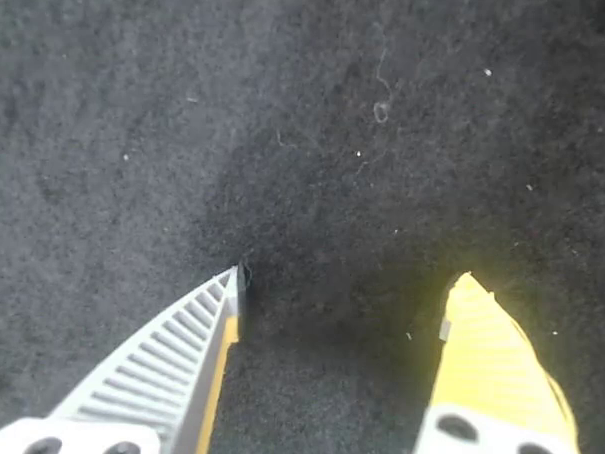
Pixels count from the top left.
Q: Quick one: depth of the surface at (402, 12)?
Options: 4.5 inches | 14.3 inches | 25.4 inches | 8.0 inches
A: 4.5 inches
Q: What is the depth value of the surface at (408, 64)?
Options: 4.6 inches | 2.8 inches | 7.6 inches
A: 4.6 inches
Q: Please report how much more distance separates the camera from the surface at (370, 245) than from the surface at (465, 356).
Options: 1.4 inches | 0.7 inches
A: 1.4 inches
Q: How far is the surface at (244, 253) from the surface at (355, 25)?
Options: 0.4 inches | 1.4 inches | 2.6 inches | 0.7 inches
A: 2.6 inches
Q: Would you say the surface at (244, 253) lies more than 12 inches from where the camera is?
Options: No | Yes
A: No
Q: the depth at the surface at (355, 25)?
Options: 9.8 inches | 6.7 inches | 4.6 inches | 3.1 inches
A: 4.6 inches
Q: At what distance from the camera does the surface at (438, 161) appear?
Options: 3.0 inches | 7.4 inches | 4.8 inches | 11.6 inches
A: 4.8 inches
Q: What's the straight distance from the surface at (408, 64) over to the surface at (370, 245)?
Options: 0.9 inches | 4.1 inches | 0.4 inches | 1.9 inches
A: 1.9 inches
